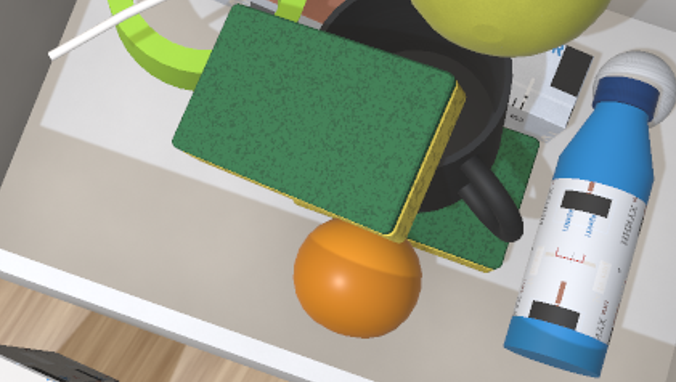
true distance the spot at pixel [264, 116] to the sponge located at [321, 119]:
2.5 centimetres
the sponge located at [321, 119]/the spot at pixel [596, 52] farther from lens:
the spot at pixel [596, 52]
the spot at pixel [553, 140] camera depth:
58.1 centimetres
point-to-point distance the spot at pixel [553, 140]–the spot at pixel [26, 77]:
28.6 centimetres
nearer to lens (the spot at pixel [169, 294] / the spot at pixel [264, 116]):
the spot at pixel [264, 116]
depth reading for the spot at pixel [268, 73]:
42.8 centimetres
